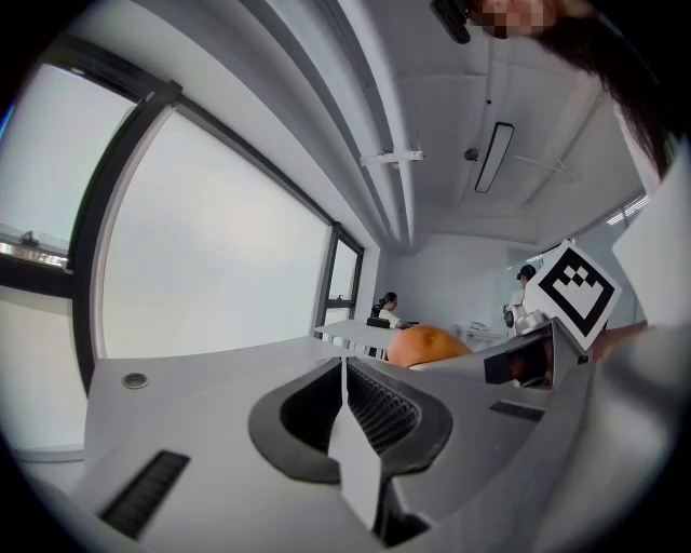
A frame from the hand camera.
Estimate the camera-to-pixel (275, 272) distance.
1.10 meters
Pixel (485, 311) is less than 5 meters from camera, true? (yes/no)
yes
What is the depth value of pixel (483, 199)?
2.50 meters
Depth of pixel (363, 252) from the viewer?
2.40 meters
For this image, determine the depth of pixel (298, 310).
1.36 meters
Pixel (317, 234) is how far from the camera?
1.51 meters
